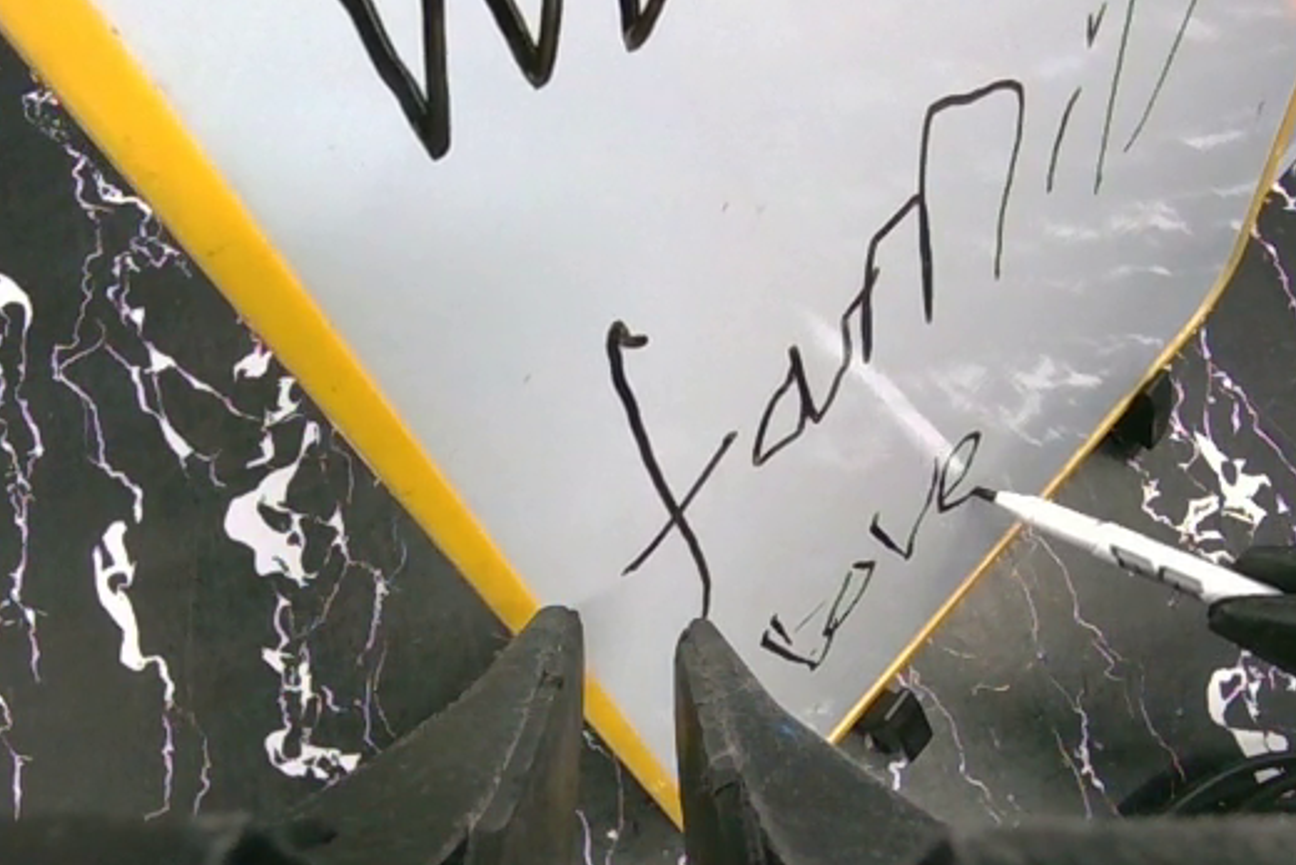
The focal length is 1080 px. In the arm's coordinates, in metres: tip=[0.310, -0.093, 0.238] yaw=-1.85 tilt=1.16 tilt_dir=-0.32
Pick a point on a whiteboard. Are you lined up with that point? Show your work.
Whiteboard: pixel (743, 188)
Spot straight below the gripper: (608, 672)
Error right in the image ≈ 0.014 m
Error up in the image ≈ 0.055 m
Image right, in the arm's axes = (cos(yaw), sin(yaw)) = (cos(-1.85), sin(-1.85)) = (-0.276, -0.961)
Image up, in the arm's axes = (-sin(yaw), cos(yaw)) = (0.961, -0.276)
Move = error right · image right + error up · image up = 0.014 · (-0.276, -0.961) + 0.055 · (0.961, -0.276) = (0.049, -0.029) m
Goal = tip + move = (0.310, -0.093) + (0.049, -0.029) = (0.359, -0.122) m
Length of the move = √(0.049² + (-0.029)²) = 0.057 m
Lined up (within 0.02 m)? 0.057 ≥ 0.02, so no
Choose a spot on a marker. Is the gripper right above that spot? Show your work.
Marker: pixel (1155, 562)
Spot straight below the gripper: (608, 672)
Error right in the image ≈ 0.147 m
Error up in the image ≈ 0.039 m
Image right, in the arm's axes = (cos(yaw), sin(yaw)) = (cos(-1.85), sin(-1.85)) = (-0.276, -0.961)
Image up, in the arm's axes = (-sin(yaw), cos(yaw)) = (0.961, -0.276)
Move = error right · image right + error up · image up = 0.147 · (-0.276, -0.961) + 0.039 · (0.961, -0.276) = (-0.003, -0.152) m
Goal = tip + move = (0.310, -0.093) + (-0.003, -0.152) = (0.307, -0.245) m
Length of the move = √((-0.003)² + (-0.152)²) = 0.152 m
Lined up (within 0.02 m)? 0.152 ≥ 0.02, so no
